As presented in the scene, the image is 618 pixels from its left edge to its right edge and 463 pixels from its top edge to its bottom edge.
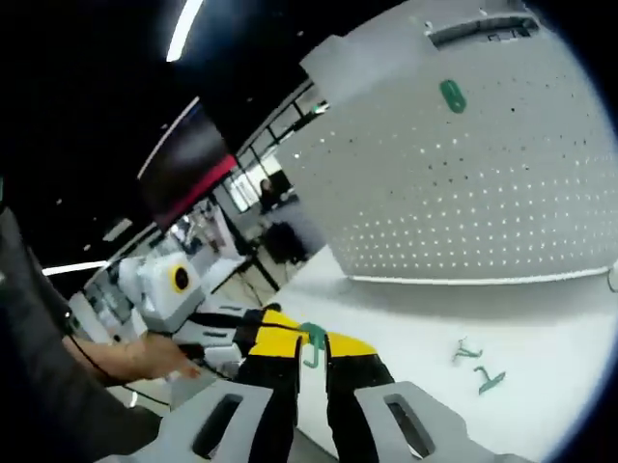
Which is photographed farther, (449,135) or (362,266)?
(362,266)

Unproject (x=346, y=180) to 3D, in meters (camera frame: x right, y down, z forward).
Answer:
(0.061, -0.104, 0.358)

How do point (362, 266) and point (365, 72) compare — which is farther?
point (365, 72)

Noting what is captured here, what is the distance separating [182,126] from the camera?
1.906ft

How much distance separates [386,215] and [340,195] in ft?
0.321

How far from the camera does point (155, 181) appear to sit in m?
0.709

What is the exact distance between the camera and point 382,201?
1.097 ft

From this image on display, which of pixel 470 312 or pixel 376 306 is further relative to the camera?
pixel 376 306

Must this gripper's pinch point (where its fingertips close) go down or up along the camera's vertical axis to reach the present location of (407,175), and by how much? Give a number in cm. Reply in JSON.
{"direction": "up", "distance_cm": 15.2}

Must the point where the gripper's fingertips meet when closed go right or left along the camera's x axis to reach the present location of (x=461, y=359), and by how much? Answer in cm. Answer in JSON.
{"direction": "right", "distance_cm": 20.3}

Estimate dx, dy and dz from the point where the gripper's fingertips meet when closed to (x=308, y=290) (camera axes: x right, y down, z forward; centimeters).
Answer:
(-2.4, 9.8, 45.8)

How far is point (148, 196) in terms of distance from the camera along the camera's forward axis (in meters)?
0.755

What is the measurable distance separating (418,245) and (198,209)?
194.83 inches

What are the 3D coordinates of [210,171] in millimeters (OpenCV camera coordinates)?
(-371, -245, 652)

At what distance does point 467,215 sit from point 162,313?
1.299 ft

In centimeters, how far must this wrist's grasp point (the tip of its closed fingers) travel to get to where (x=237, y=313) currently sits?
11.1

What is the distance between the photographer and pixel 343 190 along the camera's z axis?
0.376 metres

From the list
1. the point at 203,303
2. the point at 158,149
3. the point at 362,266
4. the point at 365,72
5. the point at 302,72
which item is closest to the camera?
the point at 203,303

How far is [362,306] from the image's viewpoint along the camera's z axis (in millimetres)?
422

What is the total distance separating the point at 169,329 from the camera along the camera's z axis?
0.471 ft

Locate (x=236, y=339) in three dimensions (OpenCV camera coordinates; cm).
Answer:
(-6.9, 9.1, 16.0)

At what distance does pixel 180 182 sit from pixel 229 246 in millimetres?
356

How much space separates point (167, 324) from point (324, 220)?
1.232 ft

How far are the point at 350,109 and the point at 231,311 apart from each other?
0.317m

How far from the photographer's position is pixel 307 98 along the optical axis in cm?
318.9

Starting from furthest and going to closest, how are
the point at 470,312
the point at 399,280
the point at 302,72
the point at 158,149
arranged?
the point at 302,72 > the point at 158,149 > the point at 399,280 > the point at 470,312

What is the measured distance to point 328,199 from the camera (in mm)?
412
